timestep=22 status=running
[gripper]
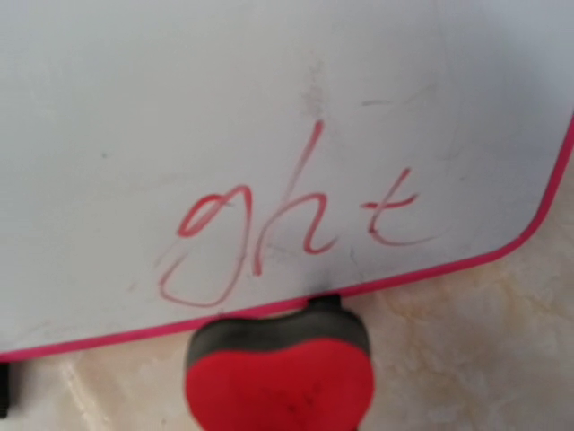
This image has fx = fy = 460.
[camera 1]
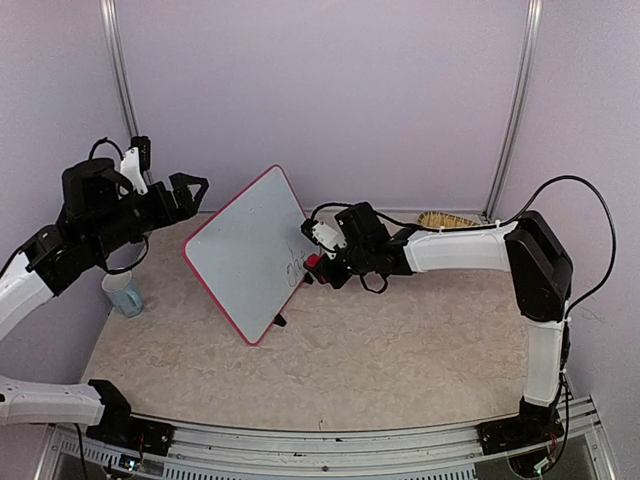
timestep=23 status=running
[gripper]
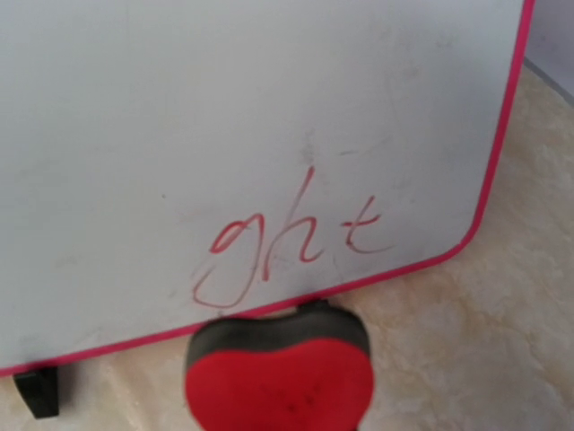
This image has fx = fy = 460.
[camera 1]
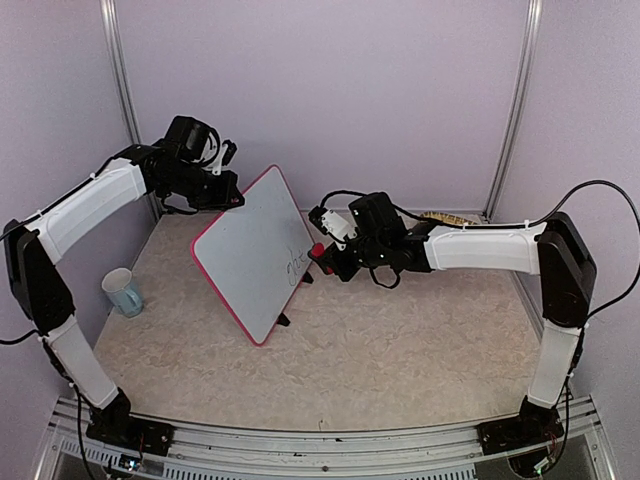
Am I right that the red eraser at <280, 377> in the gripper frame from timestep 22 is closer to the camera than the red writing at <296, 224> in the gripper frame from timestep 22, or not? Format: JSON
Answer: {"estimate": true}
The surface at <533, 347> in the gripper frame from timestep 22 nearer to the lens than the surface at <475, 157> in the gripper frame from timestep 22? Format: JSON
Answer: {"estimate": false}
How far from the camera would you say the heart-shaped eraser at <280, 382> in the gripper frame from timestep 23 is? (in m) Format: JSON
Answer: {"estimate_m": 0.078}
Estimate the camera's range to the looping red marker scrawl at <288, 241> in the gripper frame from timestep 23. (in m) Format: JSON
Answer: {"estimate_m": 0.208}
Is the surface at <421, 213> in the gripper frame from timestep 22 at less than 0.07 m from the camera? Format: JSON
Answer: {"estimate": false}
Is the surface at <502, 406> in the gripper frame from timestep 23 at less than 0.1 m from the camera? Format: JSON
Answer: {"estimate": false}
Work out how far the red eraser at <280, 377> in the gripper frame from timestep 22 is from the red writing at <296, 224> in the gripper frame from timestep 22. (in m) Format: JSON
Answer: {"estimate_m": 0.084}
